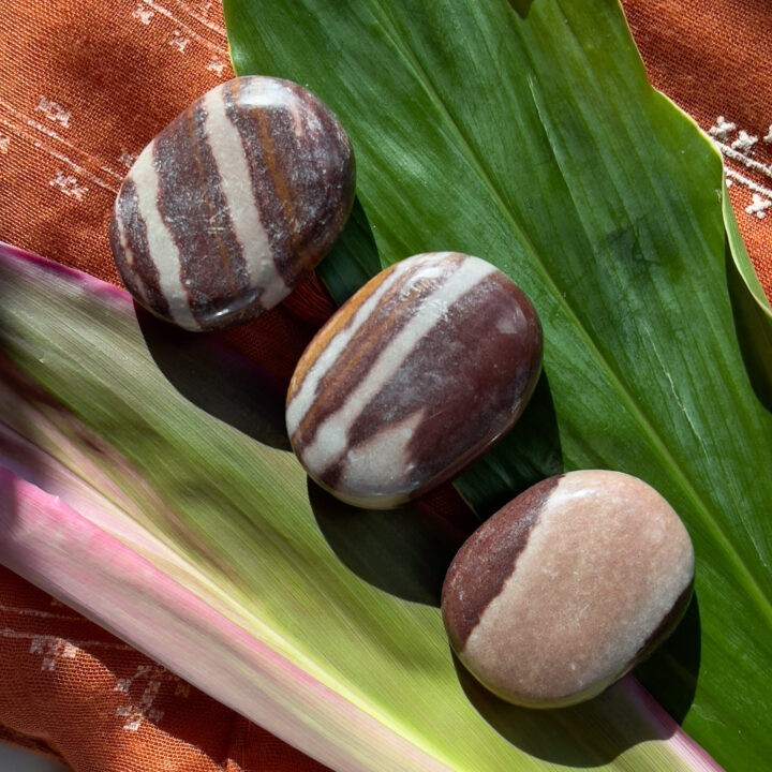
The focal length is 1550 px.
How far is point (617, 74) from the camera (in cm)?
34.1
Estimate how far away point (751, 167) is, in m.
0.38
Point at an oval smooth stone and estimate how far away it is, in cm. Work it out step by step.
Pixel: (413, 379)
Endpoints: (312, 477), (511, 282)
Span in the image = sqrt((511 - 312)^2 + (477 - 282)^2) = 279 px
Real span ≈ 6.0 cm
Distance = focal length * real span / span in the image = 1550 * 6.0 / 279 = 33.3 cm
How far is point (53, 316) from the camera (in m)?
0.35
